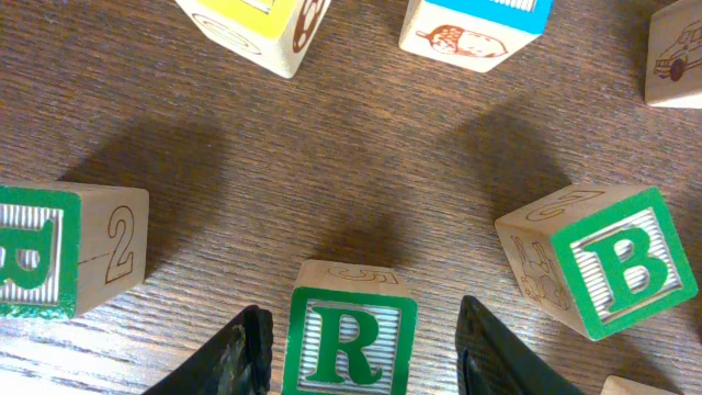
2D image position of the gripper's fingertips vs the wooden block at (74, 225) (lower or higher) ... lower
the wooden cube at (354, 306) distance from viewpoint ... 83 mm
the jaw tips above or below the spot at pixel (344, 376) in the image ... above
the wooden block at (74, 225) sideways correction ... 62 mm to the left
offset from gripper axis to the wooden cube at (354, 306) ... 2 mm to the right, 13 mm up
